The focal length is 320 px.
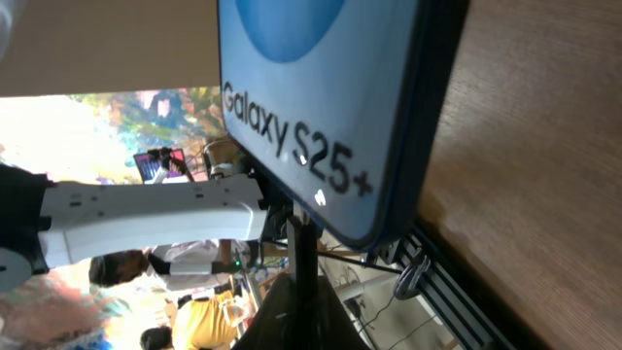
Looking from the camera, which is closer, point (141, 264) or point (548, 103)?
point (548, 103)

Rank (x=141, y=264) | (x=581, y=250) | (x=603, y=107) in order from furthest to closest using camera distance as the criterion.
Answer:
(x=141, y=264) > (x=581, y=250) > (x=603, y=107)

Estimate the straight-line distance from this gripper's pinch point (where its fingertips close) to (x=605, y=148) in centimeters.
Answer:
21.2

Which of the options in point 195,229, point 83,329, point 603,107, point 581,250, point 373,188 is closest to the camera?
point 373,188

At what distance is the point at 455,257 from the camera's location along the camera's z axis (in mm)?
319

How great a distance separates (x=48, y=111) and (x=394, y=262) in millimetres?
2196

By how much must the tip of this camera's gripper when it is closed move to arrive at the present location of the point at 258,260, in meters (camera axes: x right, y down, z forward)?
(-0.251, 0.396, 1.489)

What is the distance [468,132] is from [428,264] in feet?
0.46

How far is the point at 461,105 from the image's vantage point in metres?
0.28

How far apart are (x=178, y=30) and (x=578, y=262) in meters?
0.75

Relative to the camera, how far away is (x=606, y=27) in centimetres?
18.1

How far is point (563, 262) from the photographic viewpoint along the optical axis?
22.5cm

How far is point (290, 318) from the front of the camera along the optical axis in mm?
70

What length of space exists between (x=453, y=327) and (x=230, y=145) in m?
2.04

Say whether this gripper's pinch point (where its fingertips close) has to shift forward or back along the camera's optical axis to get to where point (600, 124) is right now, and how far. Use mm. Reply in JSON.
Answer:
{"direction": "forward", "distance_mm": 97}

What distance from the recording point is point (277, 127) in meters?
0.07

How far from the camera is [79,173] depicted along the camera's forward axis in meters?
2.03

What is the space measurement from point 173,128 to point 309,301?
7.548 feet

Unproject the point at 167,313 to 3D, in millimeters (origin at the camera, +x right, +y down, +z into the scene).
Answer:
(-1364, 1353, 3044)

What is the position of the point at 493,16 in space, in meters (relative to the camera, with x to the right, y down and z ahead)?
(0.142, -0.121, 0.239)

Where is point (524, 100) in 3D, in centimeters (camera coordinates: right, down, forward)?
(15.8, -5.4, 22.9)

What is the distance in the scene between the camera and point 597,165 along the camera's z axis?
7.73 inches

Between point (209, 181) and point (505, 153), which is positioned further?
point (209, 181)

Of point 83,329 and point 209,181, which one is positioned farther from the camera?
point 83,329

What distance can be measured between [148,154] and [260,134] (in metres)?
2.28

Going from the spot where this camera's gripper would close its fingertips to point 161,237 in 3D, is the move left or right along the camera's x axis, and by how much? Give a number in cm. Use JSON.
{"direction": "left", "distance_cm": 14.3}

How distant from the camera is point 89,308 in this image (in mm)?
2881
